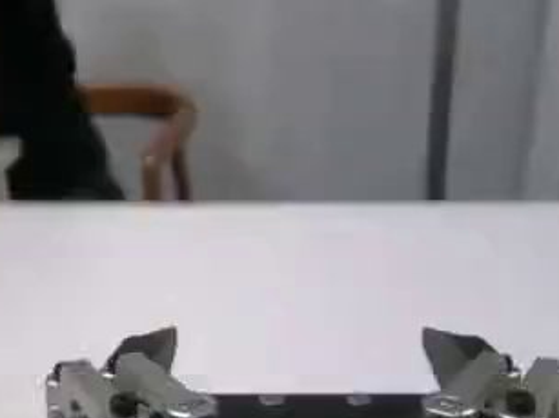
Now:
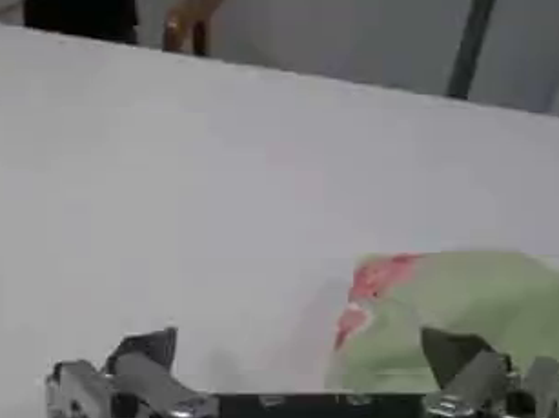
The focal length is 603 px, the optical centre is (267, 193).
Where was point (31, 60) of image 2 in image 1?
[18, 238]
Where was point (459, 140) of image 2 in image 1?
[439, 245]
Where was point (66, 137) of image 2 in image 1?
[59, 319]
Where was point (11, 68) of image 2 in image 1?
[0, 250]
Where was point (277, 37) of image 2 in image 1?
[254, 146]
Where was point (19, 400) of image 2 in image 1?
out of view
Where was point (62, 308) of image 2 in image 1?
out of view
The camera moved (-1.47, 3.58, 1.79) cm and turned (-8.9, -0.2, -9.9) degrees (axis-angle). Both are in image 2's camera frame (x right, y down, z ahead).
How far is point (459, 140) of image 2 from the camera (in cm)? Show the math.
In image 1: (439, 245)
Lens distortion: small
Without the rotation = (439, 245) rotated by (8.9, 0.2, 9.9) degrees = (437, 181)
Disparity in y = 181 − 140 = 41 px
Pixels from centre = 181 − 193 = -12 px
Depth = (focal length × move down − pixels from centre × move ahead) ÷ disparity = (603 × 3.58 − (-12) × 1.79) ÷ 41 = (2158.74 − (-21.48)) ÷ 41 = 2180.22 ÷ 41 = 53.2 cm
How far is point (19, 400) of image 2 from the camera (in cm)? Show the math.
In image 1: out of view, so can't triangulate
Depth by eye ≈ 22.1 cm
